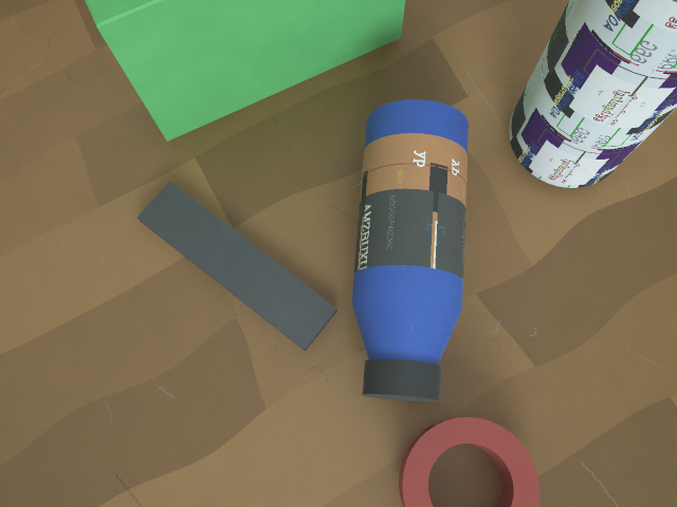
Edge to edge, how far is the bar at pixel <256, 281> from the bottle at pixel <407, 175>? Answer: around 1.1 centimeters
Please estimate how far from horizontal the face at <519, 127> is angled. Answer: around 90°
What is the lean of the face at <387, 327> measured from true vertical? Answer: around 57°
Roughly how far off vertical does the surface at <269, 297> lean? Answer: around 90°
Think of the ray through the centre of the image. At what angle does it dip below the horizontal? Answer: around 74°
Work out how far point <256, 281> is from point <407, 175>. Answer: around 8.1 centimeters
